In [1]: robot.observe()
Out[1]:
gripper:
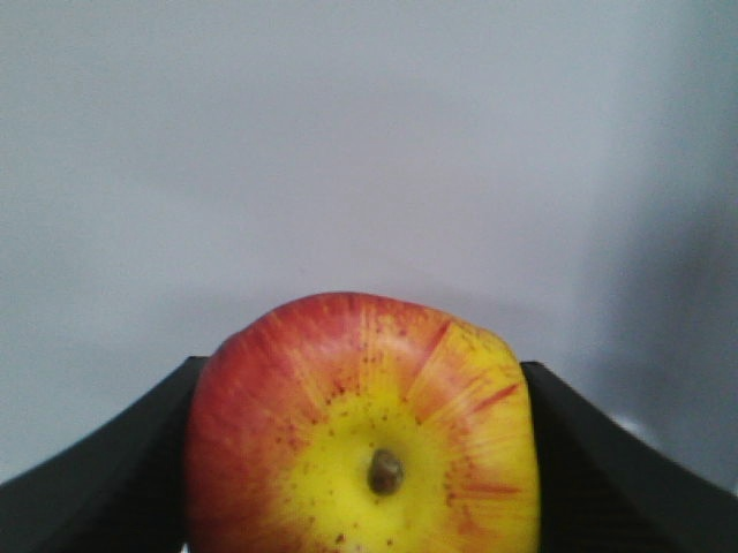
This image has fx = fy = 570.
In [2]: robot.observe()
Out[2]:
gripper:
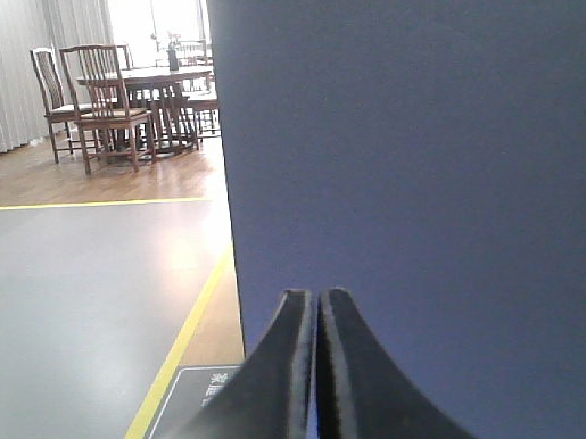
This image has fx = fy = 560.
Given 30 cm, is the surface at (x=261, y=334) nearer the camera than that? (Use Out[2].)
No
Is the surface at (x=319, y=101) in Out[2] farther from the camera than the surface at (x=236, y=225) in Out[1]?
Yes
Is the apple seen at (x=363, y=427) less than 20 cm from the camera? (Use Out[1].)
Yes
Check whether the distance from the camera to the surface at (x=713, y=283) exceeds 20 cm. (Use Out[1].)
No
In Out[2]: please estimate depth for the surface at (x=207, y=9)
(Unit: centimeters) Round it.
About 48 cm
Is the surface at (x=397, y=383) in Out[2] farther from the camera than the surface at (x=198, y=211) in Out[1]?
No
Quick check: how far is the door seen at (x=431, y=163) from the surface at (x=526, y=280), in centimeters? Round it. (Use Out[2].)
About 15 cm
